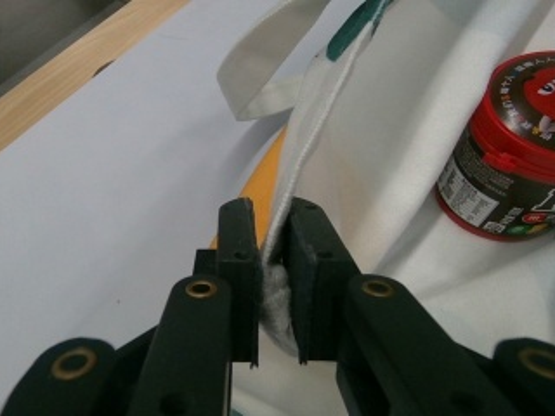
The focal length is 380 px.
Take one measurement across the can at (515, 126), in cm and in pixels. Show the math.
True span: about 9.0 cm
Opposite edges: (515, 58), (515, 240)
Span in pixels = 240 - 58 = 182 px
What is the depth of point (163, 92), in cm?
30.8
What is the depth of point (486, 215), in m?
0.190
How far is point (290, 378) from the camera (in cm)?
17.0
